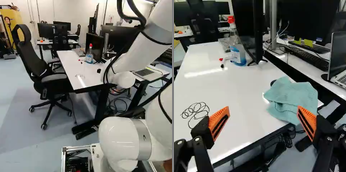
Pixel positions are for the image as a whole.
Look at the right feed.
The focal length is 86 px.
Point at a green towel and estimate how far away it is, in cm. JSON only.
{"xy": [293, 100], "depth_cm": 30.5}
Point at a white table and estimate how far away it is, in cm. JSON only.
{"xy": [219, 89], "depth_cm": 41.5}
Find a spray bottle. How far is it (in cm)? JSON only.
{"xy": [237, 50], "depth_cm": 52.2}
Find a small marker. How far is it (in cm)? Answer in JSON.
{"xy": [222, 63], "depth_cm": 59.7}
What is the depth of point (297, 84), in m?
0.36
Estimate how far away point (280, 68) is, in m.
0.65
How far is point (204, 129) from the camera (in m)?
0.11
